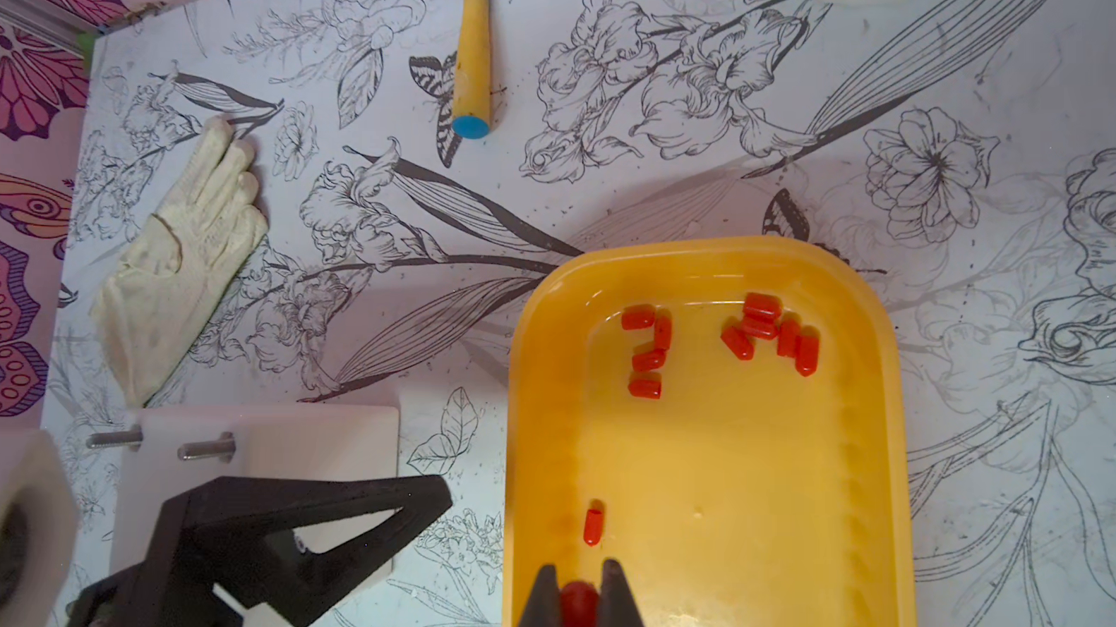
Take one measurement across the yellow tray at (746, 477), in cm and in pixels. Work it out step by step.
Actual size ~ 16.5 cm
Opposite edges: (506, 494), (907, 494)
Apparent size = 907 - 506 = 401 px
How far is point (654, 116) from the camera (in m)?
0.294
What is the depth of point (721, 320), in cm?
26.2
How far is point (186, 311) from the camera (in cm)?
43.5
